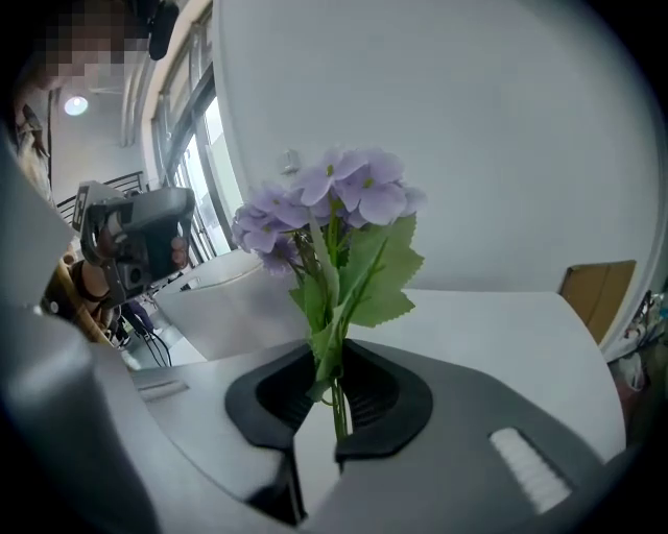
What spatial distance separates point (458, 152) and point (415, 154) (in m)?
0.13

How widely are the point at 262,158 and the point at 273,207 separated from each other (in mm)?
753

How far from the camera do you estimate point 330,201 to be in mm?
94

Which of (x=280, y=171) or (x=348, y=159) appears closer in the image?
(x=348, y=159)

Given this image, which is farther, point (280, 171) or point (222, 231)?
point (222, 231)

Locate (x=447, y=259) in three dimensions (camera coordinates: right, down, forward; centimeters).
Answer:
(40.3, -0.7, 48.5)

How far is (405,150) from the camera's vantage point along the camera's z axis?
0.41 meters

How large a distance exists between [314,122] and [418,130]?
0.36 meters

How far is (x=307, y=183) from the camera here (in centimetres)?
9.3

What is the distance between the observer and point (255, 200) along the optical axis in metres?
0.10

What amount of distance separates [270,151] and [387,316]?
2.595 feet

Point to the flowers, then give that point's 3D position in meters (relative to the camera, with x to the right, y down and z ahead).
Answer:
(334, 198), at (0.001, -0.038, 0.093)

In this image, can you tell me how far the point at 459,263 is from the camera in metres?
0.47

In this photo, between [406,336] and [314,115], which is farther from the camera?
[314,115]

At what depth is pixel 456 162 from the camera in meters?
0.35

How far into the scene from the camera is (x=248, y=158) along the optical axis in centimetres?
66.0

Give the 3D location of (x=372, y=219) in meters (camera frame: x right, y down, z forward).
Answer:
(0.023, -0.024, 0.089)

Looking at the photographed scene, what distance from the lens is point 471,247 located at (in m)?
0.43
